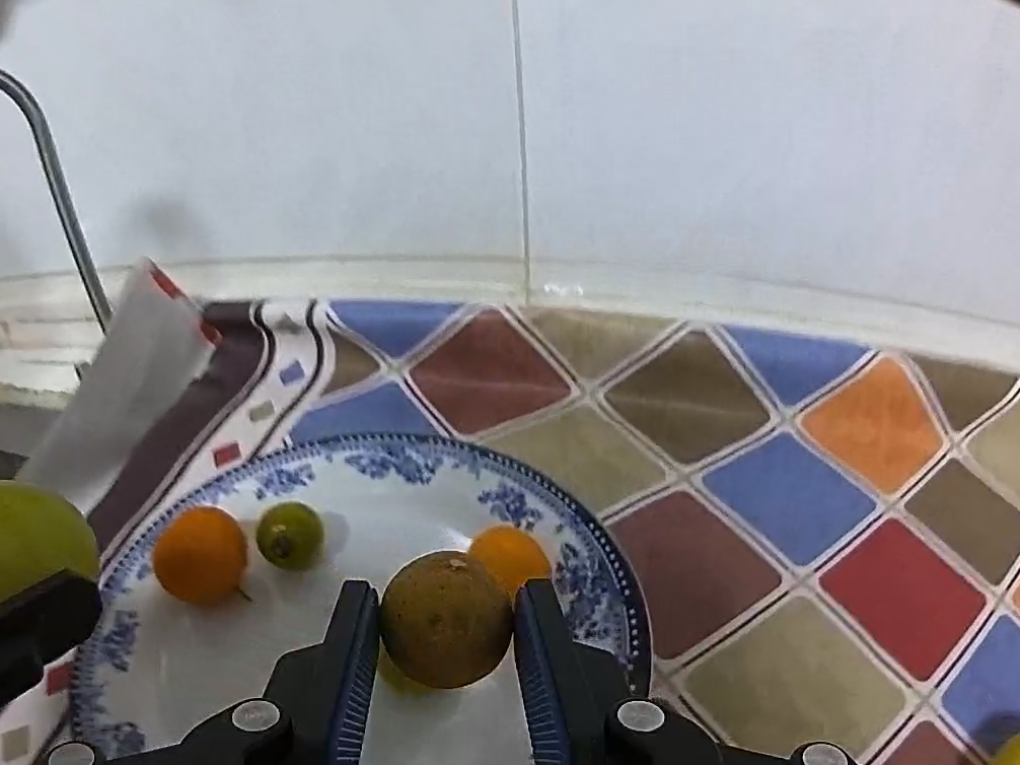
In this photo, which edge of the big green fruit at column 0, row 539 faces toward the brown fruit at column 445, row 612: left or right?
right
A bar sliding in from the left side of the image would reach which one last, the brown fruit at column 445, row 612 or the big green fruit at column 0, row 539?
the brown fruit
